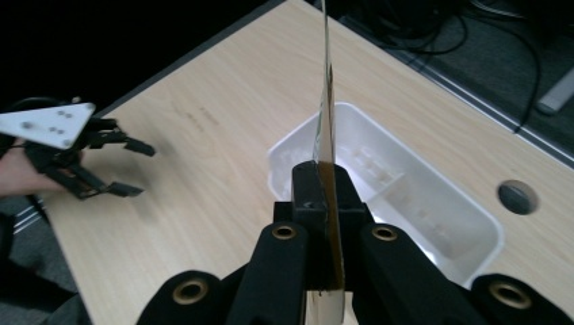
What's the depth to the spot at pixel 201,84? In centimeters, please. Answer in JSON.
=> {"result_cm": 54.1}
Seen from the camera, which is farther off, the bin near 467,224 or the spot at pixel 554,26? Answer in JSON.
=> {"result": "spot at pixel 554,26"}
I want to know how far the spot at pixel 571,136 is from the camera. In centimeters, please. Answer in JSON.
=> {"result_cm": 117.5}
